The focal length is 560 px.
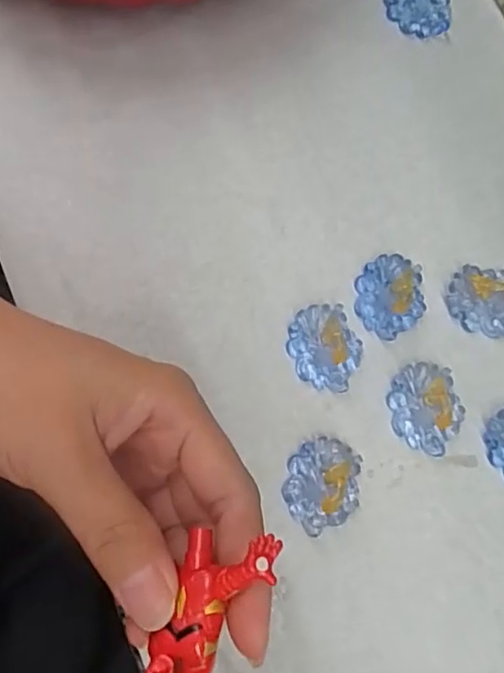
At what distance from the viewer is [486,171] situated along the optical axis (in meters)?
0.273

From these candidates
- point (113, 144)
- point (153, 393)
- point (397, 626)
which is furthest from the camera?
point (113, 144)

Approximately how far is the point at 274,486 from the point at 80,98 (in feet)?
0.663

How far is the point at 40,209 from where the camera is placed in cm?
25.4

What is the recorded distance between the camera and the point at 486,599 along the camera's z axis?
240 millimetres

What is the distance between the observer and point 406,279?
0.253m

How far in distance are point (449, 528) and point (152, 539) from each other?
0.474ft

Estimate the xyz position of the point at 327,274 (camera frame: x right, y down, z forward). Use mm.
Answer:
(34, -30, 256)

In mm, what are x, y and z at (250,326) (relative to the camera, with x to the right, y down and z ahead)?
(-1, -6, 251)

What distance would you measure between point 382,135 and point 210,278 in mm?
112

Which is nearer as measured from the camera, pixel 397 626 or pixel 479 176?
pixel 397 626

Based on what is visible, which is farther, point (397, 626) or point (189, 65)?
point (189, 65)

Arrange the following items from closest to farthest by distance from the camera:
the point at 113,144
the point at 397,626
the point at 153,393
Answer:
the point at 153,393
the point at 397,626
the point at 113,144

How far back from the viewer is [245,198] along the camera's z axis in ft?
0.856

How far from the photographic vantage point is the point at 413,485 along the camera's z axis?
0.807 feet

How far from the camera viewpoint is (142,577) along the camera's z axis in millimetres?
151

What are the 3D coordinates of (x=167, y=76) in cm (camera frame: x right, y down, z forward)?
(-4.2, -12.9, 26.6)

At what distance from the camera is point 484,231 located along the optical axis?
266mm

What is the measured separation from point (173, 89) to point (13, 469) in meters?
0.195

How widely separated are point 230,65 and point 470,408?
0.199m

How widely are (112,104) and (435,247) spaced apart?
0.169 metres

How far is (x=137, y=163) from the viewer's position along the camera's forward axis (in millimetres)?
260

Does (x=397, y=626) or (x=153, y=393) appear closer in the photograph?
(x=153, y=393)
